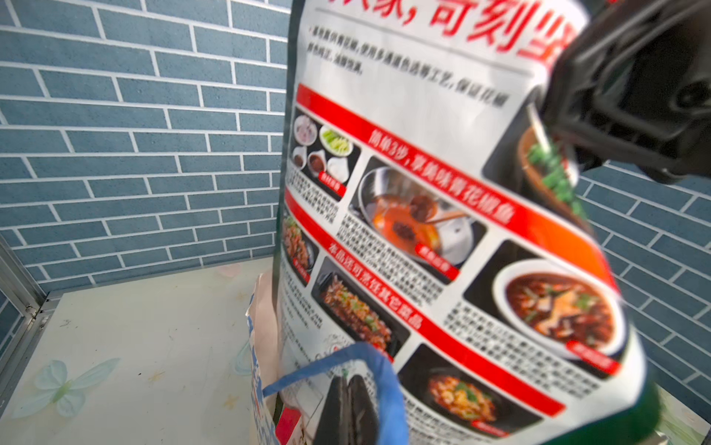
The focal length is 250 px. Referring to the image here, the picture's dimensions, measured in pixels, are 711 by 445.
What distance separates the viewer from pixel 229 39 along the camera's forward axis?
1.424 feet

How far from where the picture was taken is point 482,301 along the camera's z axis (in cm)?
8.3

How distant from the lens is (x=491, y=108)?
6.9 cm

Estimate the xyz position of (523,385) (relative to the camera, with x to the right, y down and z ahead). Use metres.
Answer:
(0.060, 0.047, 0.084)

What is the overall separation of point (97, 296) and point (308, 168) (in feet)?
2.13

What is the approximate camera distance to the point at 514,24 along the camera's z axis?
0.211 feet

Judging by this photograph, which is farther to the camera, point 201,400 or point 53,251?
point 53,251

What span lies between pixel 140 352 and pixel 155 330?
41mm

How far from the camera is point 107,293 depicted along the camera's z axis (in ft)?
1.69

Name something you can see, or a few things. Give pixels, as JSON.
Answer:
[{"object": "large black-and-green condiment packet", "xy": [423, 230]}, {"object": "blue cord handle", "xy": [370, 357]}]

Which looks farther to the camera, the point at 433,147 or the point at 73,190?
the point at 73,190

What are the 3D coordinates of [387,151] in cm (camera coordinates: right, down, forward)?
(1.4, -2.8, 8.7)

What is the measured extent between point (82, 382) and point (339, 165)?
55.6 centimetres

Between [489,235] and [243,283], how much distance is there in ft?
1.95

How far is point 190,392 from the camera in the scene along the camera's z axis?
39.7 centimetres

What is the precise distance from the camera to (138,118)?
435mm

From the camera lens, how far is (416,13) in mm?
75

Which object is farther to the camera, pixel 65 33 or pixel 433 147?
pixel 65 33
